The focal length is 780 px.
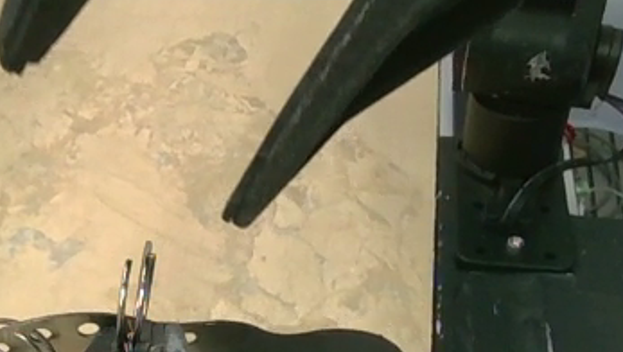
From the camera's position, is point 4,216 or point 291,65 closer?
point 4,216

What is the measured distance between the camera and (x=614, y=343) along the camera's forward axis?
1.522 ft

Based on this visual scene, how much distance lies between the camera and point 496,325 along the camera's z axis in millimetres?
475

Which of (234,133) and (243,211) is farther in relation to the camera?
(234,133)

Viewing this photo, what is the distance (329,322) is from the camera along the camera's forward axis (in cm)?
48.1

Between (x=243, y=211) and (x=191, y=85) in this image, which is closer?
(x=243, y=211)

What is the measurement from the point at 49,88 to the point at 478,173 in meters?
0.370

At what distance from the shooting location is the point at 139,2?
30.27 inches

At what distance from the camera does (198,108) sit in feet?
2.100

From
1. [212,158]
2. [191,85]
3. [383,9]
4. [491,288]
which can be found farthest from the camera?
[191,85]

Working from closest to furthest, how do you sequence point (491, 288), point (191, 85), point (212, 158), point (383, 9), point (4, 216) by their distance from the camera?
point (383, 9) < point (491, 288) < point (4, 216) < point (212, 158) < point (191, 85)

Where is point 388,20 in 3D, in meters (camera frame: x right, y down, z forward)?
(0.010, -0.022, 0.114)

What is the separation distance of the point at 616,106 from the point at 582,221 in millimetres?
120

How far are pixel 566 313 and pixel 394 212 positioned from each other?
5.04 inches

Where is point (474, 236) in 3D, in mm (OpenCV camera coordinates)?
(101, 39, 519)

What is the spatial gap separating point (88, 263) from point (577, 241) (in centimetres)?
31.8

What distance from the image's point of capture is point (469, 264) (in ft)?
1.658

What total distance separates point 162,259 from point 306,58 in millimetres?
253

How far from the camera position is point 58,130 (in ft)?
2.037

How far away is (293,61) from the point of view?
2.255 ft

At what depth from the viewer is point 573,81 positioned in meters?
0.467

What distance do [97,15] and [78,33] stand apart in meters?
0.036

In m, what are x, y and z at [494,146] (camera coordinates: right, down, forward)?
(0.115, -0.019, 0.531)
